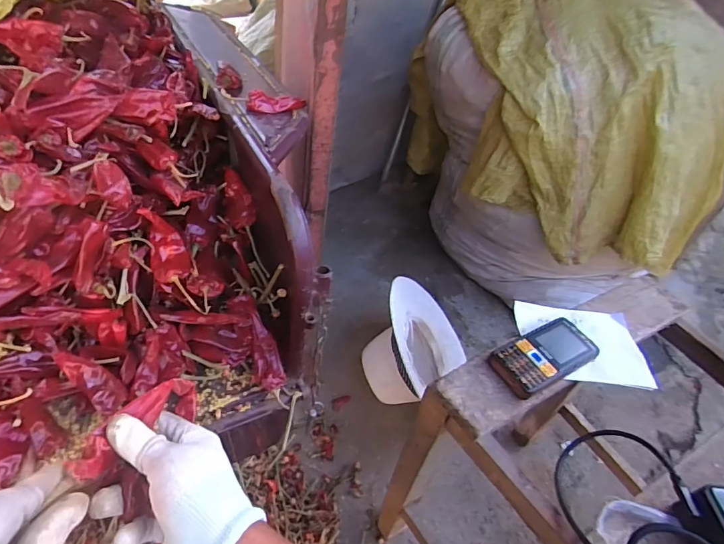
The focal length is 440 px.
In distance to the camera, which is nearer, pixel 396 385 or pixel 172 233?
pixel 172 233

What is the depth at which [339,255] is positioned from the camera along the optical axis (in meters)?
1.39

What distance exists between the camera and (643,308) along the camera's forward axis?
0.60 meters

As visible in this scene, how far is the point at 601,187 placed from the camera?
83.9 cm

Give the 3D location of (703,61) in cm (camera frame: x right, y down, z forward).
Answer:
(62.7, -39.0, 84.0)

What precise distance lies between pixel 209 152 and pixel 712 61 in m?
0.93

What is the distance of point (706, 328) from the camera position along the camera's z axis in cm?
117.8

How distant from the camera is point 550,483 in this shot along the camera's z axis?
2.785 feet

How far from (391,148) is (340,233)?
33.3 centimetres

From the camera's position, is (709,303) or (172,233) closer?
(172,233)

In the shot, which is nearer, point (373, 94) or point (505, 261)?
point (505, 261)

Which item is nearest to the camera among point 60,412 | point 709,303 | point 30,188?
point 30,188

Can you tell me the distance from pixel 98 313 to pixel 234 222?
0.18 meters

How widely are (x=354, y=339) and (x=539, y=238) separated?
453 millimetres

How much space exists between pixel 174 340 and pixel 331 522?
0.45 metres

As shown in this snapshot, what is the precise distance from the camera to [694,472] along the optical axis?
0.45 meters

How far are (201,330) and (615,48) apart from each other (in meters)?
0.82

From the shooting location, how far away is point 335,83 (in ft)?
1.63

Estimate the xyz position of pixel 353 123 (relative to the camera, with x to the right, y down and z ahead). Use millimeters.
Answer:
(-29, -467, 1358)

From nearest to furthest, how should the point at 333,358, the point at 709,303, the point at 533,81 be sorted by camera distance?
the point at 533,81
the point at 333,358
the point at 709,303

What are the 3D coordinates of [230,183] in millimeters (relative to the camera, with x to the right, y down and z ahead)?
(-170, -114, 548)

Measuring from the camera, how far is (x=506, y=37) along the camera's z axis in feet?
2.66

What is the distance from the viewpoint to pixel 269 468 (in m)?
0.78
